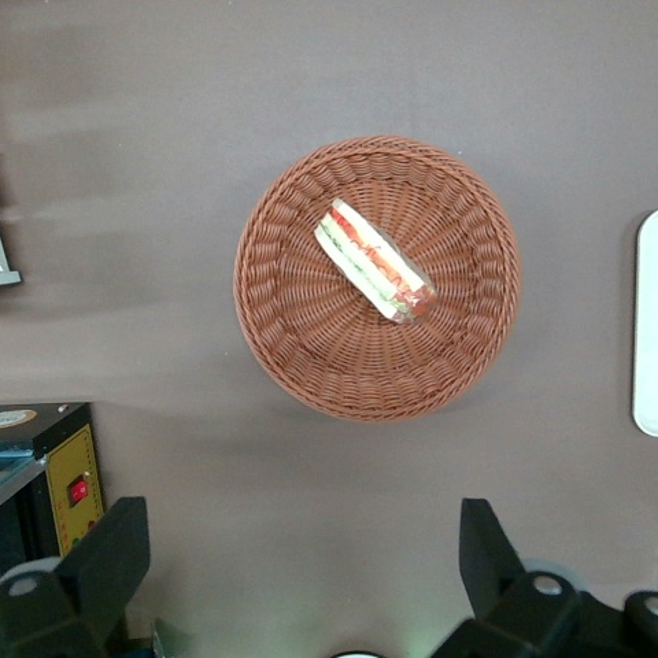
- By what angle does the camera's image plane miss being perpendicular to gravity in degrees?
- About 11 deg.
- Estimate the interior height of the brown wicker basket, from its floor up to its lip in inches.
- About 1.8 in.
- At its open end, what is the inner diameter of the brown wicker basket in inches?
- About 10.8 in.
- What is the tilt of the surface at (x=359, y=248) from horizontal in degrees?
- About 43 deg.
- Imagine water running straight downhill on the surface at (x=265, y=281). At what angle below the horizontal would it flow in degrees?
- About 53 deg.
